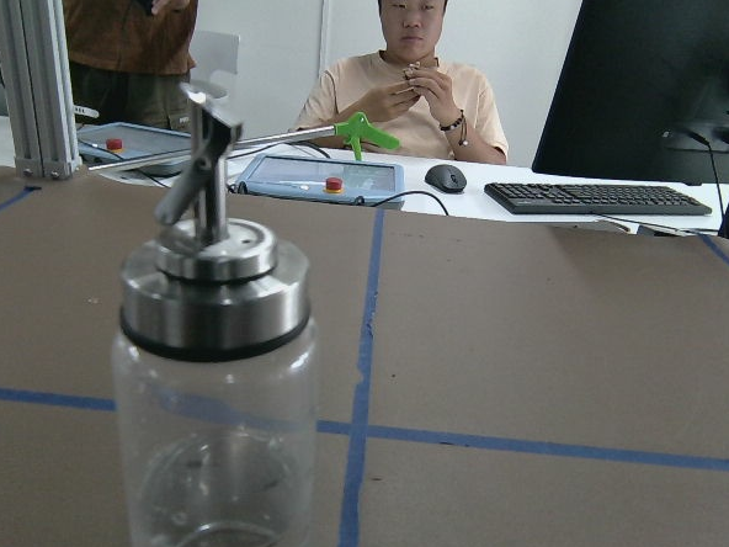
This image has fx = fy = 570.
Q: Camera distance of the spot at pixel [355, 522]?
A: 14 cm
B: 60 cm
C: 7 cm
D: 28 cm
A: D: 28 cm
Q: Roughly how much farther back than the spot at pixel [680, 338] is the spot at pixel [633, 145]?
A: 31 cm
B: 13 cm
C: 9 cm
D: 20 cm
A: A: 31 cm
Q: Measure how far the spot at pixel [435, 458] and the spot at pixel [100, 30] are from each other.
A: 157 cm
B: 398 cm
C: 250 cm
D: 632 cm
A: A: 157 cm
